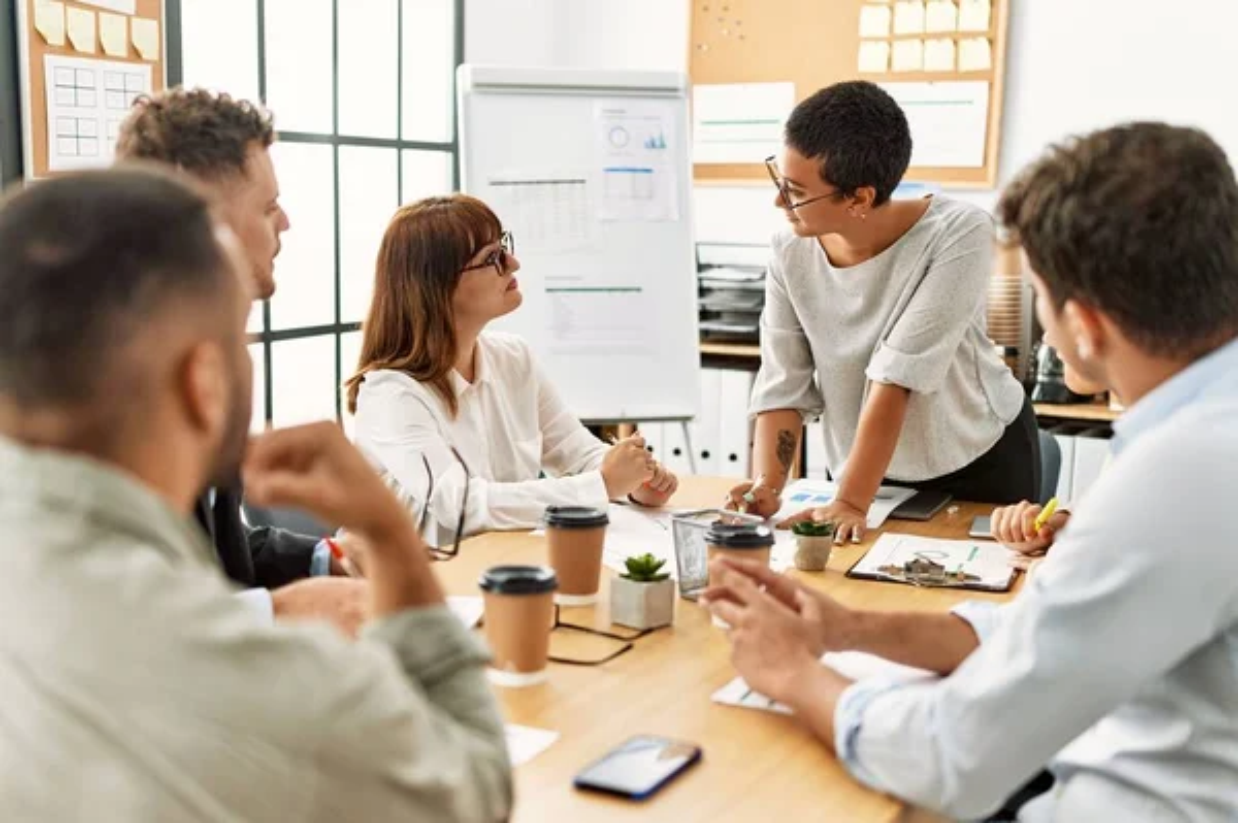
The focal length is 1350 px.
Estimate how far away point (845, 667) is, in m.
1.520
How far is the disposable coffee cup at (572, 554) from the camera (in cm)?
179.9
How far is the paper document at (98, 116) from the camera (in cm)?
307.0
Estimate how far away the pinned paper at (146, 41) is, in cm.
322.9
